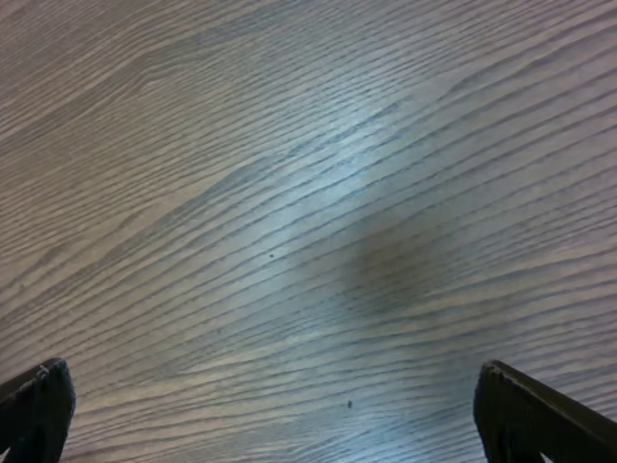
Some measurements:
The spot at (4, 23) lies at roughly 11.7 inches from the camera.
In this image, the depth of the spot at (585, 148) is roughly 10.0 inches.
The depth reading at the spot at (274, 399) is 11.3 inches.
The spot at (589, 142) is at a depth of 10.0 inches.
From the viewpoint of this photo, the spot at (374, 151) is 10.6 inches away.
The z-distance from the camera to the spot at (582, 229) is 10.1 inches.
